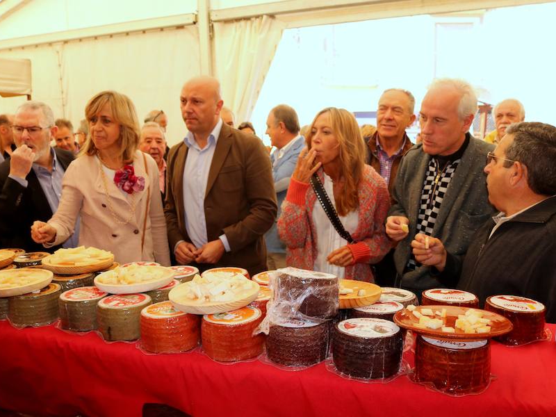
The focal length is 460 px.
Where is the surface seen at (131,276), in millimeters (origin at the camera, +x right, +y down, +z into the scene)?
(-574, 267, 1776)

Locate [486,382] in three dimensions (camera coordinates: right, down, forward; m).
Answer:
(0.57, 0.47, 1.25)

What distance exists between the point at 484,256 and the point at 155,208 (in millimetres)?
1803

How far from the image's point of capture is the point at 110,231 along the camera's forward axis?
256 centimetres

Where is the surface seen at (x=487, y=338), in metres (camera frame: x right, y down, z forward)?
(0.57, 0.35, 1.25)

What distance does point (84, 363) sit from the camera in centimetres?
161

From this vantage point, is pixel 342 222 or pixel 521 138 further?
pixel 342 222

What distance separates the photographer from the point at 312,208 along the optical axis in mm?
2556

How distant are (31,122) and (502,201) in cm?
263

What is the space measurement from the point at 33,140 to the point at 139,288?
5.25 feet

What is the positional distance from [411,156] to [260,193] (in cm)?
90

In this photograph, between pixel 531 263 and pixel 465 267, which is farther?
pixel 465 267

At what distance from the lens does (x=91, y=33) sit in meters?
7.00

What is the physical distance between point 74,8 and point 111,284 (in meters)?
6.96

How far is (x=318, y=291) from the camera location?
1.41 meters

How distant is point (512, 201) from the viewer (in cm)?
184

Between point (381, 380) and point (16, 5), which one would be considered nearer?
point (381, 380)

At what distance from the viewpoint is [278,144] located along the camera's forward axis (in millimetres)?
4532

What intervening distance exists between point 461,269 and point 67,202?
2074mm

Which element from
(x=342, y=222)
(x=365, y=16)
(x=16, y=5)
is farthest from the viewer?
(x=16, y=5)

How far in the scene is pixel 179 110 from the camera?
21.8 ft

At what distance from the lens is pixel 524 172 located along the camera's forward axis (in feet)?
5.88

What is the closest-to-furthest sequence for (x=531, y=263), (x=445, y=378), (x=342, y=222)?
(x=445, y=378) → (x=531, y=263) → (x=342, y=222)
